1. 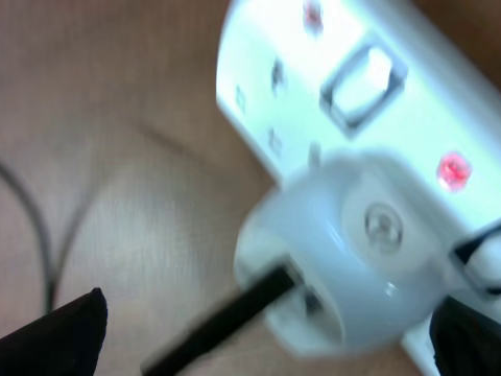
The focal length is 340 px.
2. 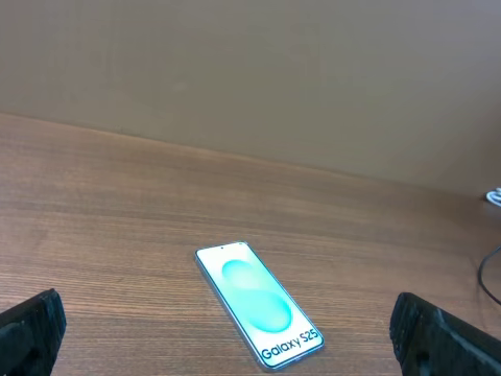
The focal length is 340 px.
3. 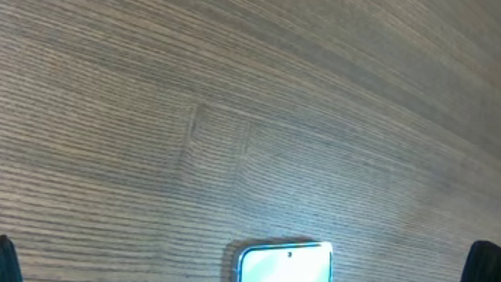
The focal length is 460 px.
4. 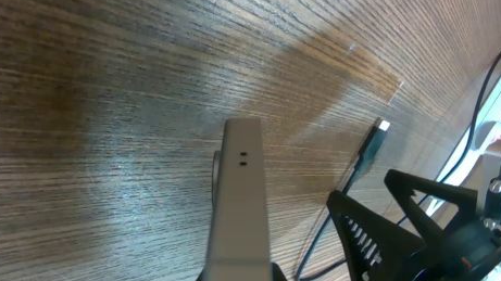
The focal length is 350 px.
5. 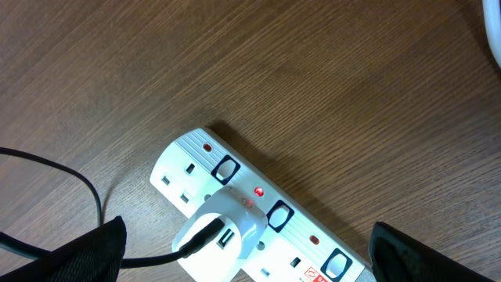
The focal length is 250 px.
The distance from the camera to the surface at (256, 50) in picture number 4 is 5 inches.
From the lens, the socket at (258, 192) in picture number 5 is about 8 inches away.
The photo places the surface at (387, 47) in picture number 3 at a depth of 13 inches.
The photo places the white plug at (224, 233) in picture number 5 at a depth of 6 inches.
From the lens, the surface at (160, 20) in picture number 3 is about 9 inches away.
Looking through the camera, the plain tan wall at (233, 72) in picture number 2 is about 22 inches away.
